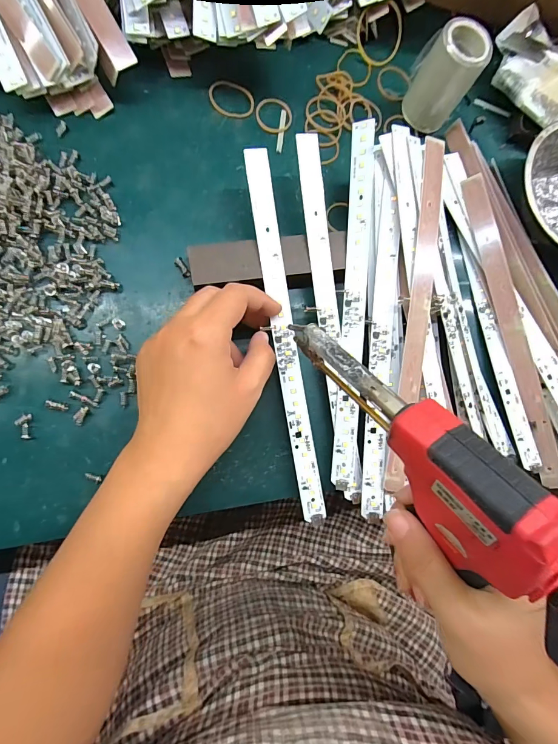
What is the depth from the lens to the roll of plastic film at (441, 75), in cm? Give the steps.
Opposite edges: (480, 24), (407, 123)
Real size across the line of sight ≈ 10.4 cm
Size in pixels = √((480 - 407)² + (123 - 24)²) = 123 px
Focal length ≈ 360 px
Distance = focal length · real size / size in pixels = 360 · 10.4 / 123 = 30.4 cm
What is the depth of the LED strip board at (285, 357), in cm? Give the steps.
Opposite edges: (254, 148), (314, 521)
Real size across the line of sight ≈ 29.1 cm
Size in pixels = √((314 - 254)² + (521 - 148)²) = 378 px
Distance = focal length · real size / size in pixels = 360 · 29.1 / 378 = 27.7 cm
